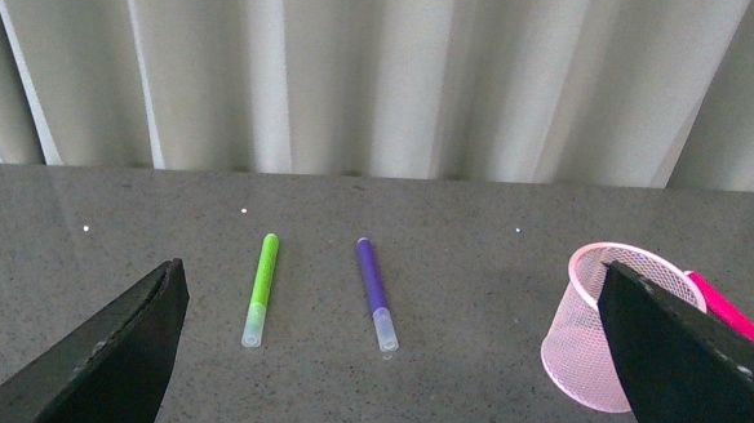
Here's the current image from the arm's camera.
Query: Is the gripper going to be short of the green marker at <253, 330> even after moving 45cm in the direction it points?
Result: no
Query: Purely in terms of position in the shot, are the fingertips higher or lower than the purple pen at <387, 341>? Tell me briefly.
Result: The fingertips are higher in the shot.
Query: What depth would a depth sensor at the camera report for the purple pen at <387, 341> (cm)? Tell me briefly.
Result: Around 43.4cm.
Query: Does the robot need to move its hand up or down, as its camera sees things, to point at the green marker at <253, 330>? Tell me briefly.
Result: Down from the camera's view.
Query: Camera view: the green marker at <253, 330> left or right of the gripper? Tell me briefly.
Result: The answer is left.
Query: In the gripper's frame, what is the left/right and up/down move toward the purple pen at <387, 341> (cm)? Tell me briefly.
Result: Move 3.1cm right and 27.0cm down.
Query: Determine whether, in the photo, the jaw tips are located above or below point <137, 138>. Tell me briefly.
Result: The jaw tips appear below point <137, 138> in the photo.
